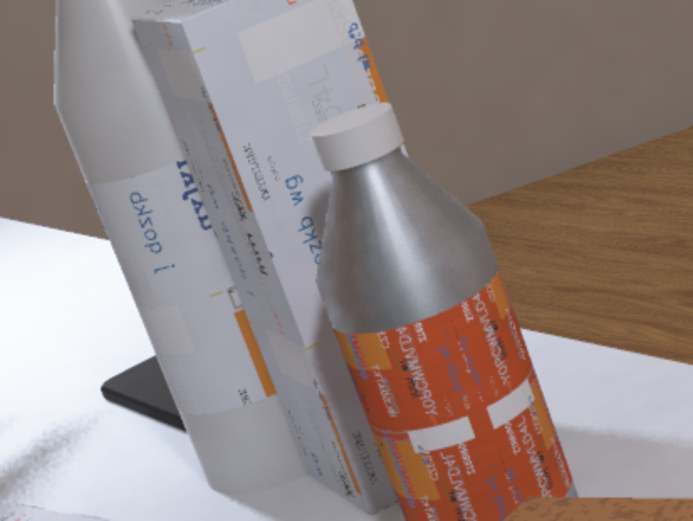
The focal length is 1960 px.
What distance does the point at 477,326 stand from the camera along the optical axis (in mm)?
675

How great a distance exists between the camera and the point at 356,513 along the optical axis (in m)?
0.794

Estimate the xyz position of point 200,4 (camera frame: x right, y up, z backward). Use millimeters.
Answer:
(-56, 99, -756)

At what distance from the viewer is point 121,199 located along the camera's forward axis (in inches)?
32.39

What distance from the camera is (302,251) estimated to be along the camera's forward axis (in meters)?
0.760

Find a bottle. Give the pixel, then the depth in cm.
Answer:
(430,343), 67.1 cm

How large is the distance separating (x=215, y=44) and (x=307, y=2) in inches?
1.58

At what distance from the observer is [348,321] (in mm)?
680

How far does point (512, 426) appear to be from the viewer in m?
0.686

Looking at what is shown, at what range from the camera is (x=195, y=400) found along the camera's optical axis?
0.850m

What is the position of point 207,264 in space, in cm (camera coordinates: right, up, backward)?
(-5.9, -0.2, -82.5)

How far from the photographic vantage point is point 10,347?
1.240 m
